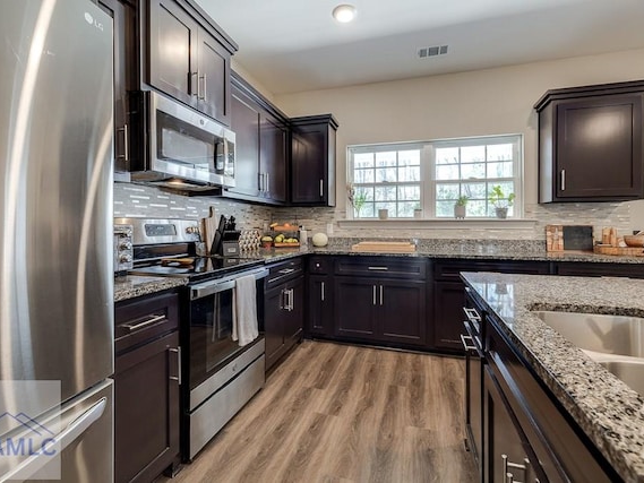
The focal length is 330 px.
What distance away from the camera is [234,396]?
2.00 meters

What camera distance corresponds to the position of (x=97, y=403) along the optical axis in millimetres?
1033

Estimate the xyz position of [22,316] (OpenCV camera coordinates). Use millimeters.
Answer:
(-718, 179, 787)

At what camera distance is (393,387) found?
242cm

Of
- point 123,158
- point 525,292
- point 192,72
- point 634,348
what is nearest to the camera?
point 634,348

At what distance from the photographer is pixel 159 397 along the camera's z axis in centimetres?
145

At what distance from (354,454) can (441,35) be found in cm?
317

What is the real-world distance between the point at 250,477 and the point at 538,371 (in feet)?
4.74

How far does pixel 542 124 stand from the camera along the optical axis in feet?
10.6

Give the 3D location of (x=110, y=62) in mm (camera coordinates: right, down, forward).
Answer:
(-680, -574, 1058)

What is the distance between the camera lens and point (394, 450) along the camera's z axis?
5.72 ft

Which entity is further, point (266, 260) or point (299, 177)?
point (299, 177)

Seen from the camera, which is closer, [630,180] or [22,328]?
[22,328]

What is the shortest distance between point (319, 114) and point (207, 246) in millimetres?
2118

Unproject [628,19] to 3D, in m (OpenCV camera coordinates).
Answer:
(2.43, -1.76, 2.64)

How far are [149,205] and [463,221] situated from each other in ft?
9.66

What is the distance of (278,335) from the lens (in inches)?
107

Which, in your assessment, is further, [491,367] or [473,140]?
[473,140]

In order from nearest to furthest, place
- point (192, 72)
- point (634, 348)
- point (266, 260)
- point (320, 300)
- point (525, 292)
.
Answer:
1. point (634, 348)
2. point (525, 292)
3. point (192, 72)
4. point (266, 260)
5. point (320, 300)

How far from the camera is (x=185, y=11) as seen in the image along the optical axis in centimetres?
191

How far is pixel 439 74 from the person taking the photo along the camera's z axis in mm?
3515

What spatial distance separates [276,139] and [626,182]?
3.19 m

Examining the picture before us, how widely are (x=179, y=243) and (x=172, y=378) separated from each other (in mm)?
1197
